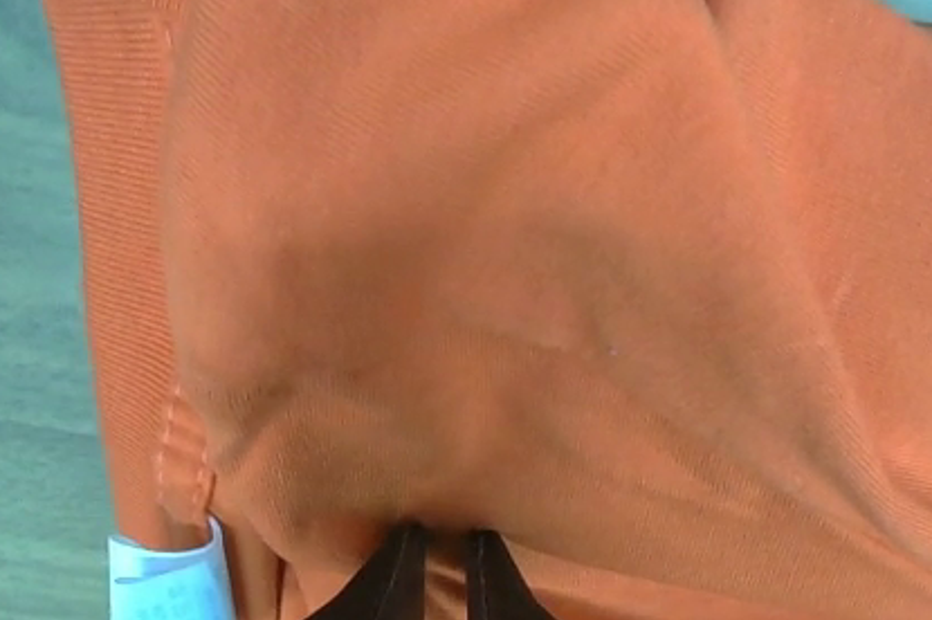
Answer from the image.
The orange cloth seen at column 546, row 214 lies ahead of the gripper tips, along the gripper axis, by 0.019 metres.
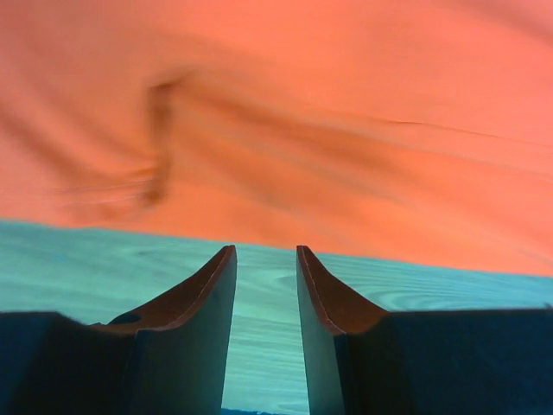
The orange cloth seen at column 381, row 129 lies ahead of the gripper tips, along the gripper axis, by 0.054 metres.
